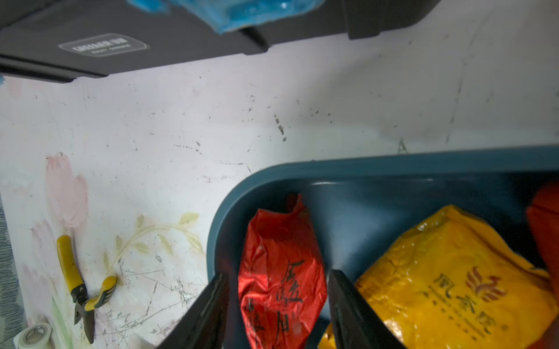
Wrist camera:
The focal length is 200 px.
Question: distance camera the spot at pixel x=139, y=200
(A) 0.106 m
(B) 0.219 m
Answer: (B) 0.219 m

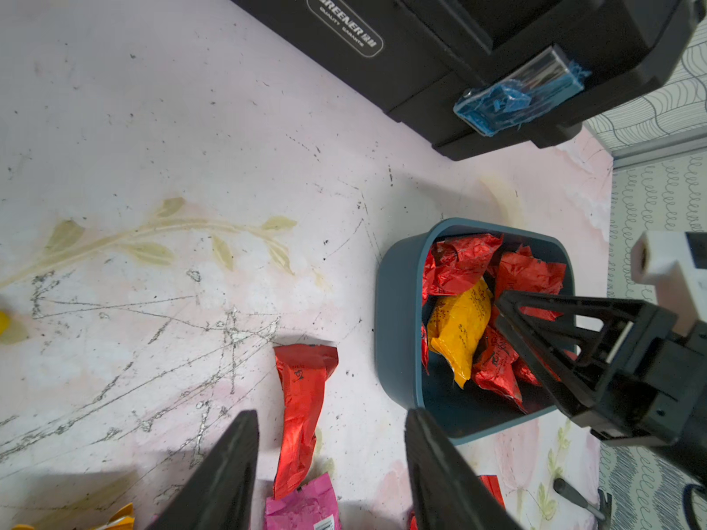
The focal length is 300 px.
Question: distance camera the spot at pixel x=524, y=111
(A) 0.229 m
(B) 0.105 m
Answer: (A) 0.229 m

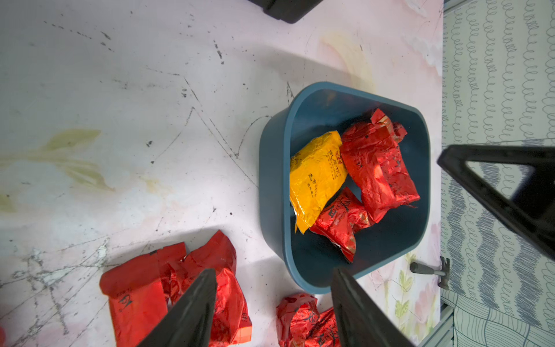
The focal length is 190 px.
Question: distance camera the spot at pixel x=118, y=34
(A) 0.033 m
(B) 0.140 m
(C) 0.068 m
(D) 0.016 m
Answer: (B) 0.140 m

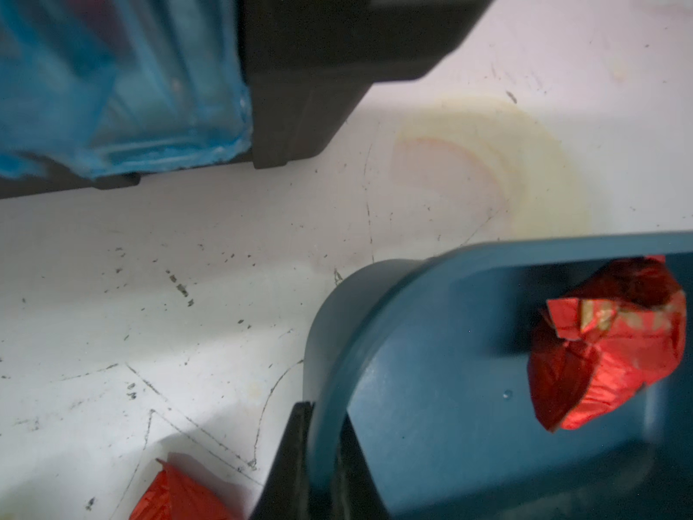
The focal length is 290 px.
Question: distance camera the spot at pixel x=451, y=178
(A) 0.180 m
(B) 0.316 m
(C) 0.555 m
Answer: (A) 0.180 m

